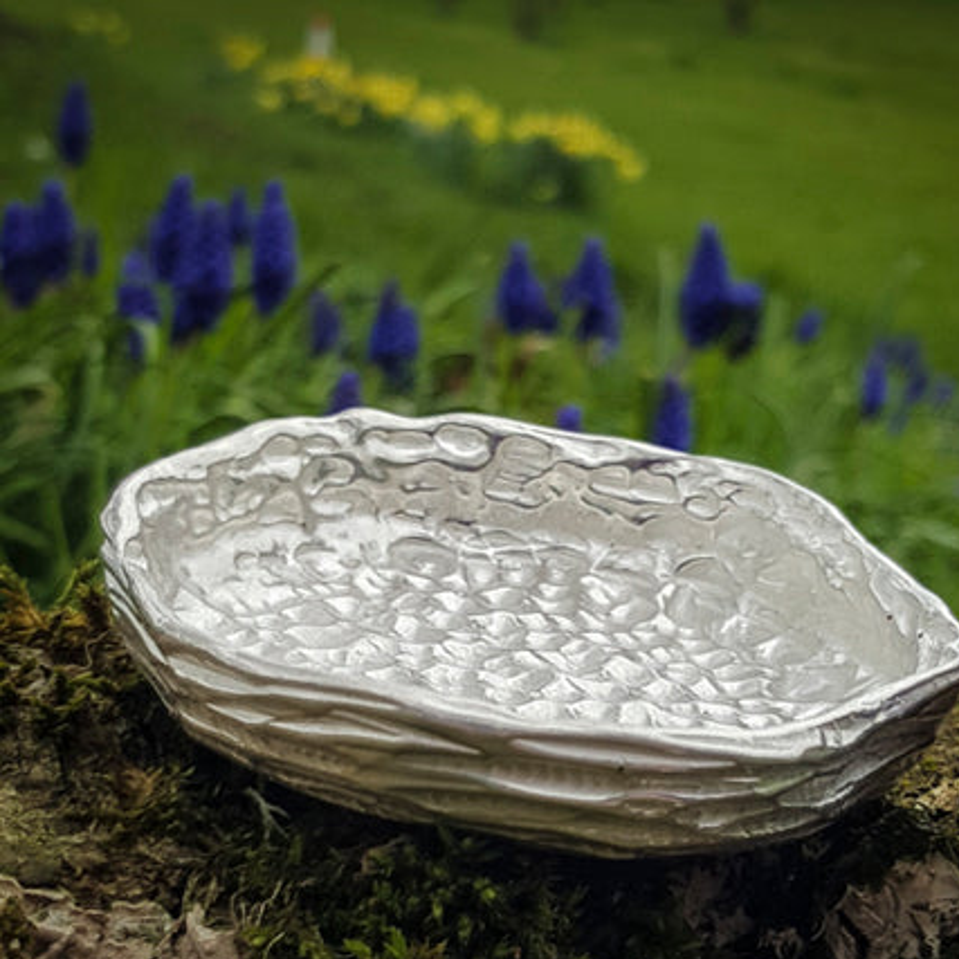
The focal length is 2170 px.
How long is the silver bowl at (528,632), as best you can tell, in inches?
About 5.7 inches.
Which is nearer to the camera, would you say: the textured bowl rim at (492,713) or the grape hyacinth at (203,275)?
The textured bowl rim is nearer the lens.
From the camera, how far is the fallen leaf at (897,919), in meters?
Roughly 0.343 meters from the viewpoint.
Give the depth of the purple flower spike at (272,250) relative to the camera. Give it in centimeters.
The purple flower spike at (272,250) sits about 55.3 centimeters away.
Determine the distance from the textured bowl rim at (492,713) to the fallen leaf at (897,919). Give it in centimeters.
About 8.3 centimeters apart.
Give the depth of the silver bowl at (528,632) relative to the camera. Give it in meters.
I'd estimate 0.369 meters.
